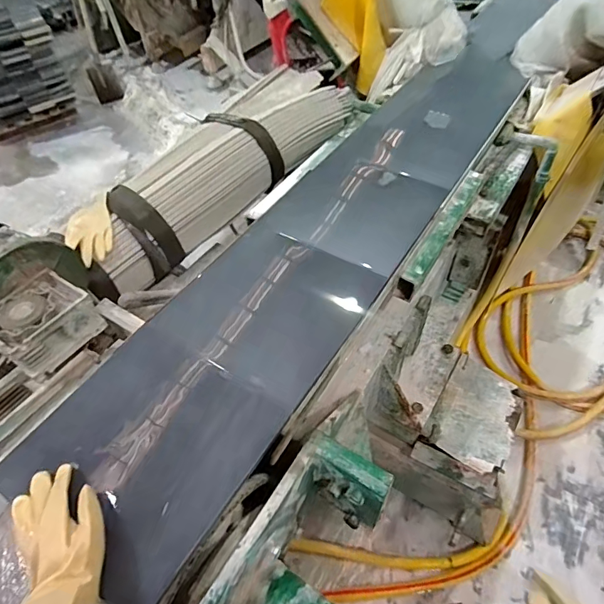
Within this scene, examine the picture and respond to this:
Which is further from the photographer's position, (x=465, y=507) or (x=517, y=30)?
(x=517, y=30)

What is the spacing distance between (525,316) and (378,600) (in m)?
1.099

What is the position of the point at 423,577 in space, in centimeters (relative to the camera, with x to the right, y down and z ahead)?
(33.0, 75.0, 114.9)

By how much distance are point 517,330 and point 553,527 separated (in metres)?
0.670

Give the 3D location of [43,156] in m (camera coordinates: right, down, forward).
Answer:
(-1.488, -0.835, 2.448)

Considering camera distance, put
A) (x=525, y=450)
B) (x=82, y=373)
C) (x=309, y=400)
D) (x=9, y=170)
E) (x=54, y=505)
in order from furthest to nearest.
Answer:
(x=9, y=170) → (x=525, y=450) → (x=82, y=373) → (x=309, y=400) → (x=54, y=505)

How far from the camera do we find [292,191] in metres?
0.965

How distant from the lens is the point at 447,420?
3.290 ft

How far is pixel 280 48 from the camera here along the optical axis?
2.057m

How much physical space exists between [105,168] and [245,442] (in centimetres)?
228.4

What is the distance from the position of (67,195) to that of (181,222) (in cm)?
154.1

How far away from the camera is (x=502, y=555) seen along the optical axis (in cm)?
115.9

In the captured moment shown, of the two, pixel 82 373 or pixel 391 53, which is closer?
pixel 82 373

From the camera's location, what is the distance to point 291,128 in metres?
1.205

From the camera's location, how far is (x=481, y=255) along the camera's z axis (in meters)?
1.083

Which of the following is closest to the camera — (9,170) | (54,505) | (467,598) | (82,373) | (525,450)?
(54,505)

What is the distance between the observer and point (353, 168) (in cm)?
99.1

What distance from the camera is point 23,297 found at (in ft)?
2.361

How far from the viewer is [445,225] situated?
856 millimetres

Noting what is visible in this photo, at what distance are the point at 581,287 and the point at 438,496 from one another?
3.649 feet

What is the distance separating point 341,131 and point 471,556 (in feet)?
4.085

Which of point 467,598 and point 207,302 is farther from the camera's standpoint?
point 467,598

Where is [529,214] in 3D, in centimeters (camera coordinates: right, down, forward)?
(66.3, -25.5, 124.5)
